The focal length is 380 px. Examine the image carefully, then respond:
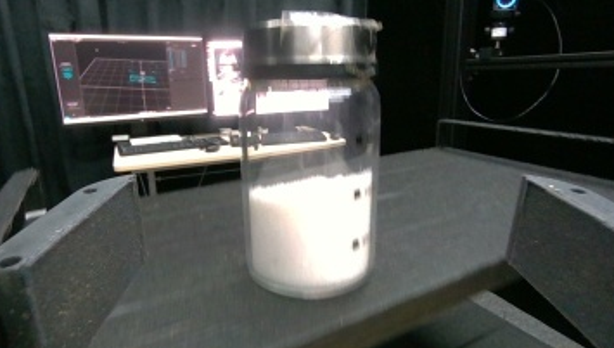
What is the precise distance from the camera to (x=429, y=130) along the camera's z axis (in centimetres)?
141.9

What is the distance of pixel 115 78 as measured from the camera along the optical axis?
1.725 meters

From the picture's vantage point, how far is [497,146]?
1278mm

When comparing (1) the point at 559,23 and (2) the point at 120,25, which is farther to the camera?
(2) the point at 120,25

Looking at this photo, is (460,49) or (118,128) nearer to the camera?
(460,49)

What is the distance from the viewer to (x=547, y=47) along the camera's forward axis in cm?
118.6

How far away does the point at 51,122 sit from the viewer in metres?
1.804

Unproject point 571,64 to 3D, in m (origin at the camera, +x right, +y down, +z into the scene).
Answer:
(0.703, -0.291, 1.025)

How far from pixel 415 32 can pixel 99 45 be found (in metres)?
1.390

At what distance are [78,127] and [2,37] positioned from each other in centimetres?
54.6

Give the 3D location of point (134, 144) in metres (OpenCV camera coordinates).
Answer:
(-0.813, -0.138, 1.718)

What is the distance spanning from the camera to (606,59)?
3.122ft

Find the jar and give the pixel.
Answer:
(310,210)

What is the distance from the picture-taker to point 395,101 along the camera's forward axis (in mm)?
1552

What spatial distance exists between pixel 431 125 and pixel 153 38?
4.453ft

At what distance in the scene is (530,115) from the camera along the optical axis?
1189 millimetres

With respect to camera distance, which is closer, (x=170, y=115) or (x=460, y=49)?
(x=460, y=49)

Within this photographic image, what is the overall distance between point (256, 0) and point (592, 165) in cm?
180.3
